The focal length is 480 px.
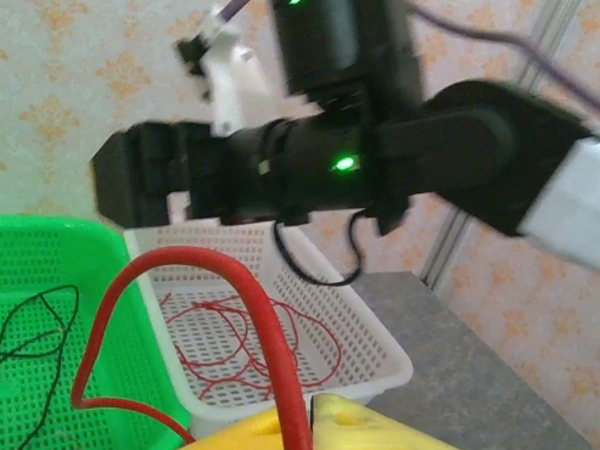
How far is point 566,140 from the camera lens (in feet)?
0.632

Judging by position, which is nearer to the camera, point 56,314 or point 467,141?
point 467,141

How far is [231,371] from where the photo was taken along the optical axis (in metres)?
0.576

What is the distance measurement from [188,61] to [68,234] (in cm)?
37.6

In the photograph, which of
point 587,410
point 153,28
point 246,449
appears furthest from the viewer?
point 587,410

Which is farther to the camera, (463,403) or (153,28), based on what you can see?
(463,403)

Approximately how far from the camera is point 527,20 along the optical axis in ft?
2.531

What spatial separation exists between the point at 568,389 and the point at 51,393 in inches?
29.03

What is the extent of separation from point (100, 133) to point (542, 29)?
69.7 centimetres

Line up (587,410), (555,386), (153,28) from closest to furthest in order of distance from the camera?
1. (153,28)
2. (587,410)
3. (555,386)

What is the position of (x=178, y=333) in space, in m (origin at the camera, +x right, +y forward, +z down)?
(-0.156, 0.611, 0.140)

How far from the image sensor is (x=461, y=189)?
0.693 ft

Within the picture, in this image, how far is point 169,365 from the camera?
42.8 centimetres

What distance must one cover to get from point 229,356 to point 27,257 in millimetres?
275

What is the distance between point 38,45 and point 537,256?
77.6 centimetres

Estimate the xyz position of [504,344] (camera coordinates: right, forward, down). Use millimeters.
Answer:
(372, 849, 218)

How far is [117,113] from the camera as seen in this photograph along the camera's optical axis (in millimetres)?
580

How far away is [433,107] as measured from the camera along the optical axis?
0.714 feet

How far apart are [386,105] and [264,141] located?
3.06 inches

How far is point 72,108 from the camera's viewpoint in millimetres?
555

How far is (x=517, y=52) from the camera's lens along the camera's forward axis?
796 millimetres

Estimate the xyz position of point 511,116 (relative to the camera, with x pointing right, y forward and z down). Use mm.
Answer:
(89, 199, -46)

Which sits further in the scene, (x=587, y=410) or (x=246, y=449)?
(x=587, y=410)
